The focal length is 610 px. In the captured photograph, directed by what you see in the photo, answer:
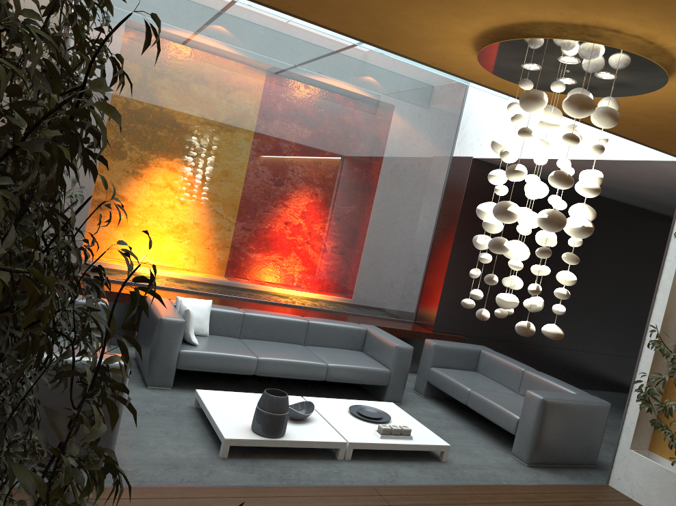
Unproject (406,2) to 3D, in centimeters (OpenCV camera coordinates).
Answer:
(34, -126, 305)

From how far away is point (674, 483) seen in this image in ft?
16.3

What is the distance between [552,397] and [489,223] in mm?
2887

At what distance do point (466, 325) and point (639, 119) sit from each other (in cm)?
460

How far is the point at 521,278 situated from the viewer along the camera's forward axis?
874cm

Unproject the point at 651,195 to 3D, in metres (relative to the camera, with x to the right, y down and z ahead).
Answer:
(4.11, -0.75, 7.95)

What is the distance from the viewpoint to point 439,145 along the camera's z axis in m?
8.39

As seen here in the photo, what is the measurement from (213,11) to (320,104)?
163cm

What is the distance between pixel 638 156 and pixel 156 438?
16.3 ft

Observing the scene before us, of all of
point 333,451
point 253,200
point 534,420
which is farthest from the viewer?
point 253,200

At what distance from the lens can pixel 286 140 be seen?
7.44m

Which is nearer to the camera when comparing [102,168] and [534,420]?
[534,420]

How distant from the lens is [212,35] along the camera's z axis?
689 centimetres

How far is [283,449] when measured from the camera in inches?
186

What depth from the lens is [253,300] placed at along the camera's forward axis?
7568 mm

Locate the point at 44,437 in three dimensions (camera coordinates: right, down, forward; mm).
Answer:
(-659, 414, 1360)

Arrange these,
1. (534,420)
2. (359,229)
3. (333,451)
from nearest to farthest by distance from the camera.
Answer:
(333,451) → (534,420) → (359,229)

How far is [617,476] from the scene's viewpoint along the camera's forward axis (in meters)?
5.44

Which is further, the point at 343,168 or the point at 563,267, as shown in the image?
the point at 563,267

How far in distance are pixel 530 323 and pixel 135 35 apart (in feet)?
17.7

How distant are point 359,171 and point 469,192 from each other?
152 centimetres

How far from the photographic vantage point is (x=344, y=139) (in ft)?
25.5

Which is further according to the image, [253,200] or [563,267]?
[563,267]
